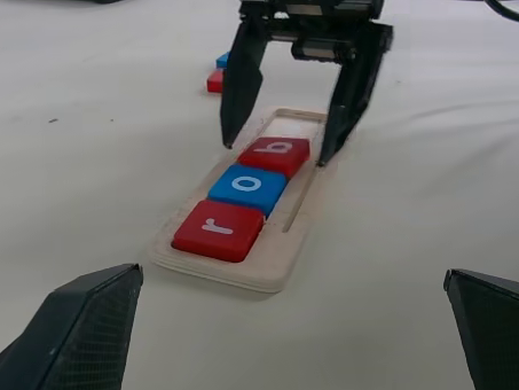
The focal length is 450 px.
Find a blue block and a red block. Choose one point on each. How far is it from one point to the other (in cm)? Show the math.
Blue block: pixel (244, 186), depth ≈ 23.1 cm
Red block: pixel (219, 229), depth ≈ 20.4 cm
Gap across the image ≈ 2.6 cm
Depth gap = 23.1 − 20.4 = 2.7 cm
Straight-line distance = √(gap across the image² + depth gap²) = √(2.6² + 2.7²) = 3.7 cm
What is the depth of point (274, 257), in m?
0.20
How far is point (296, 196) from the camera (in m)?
0.23
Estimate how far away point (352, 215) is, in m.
0.23
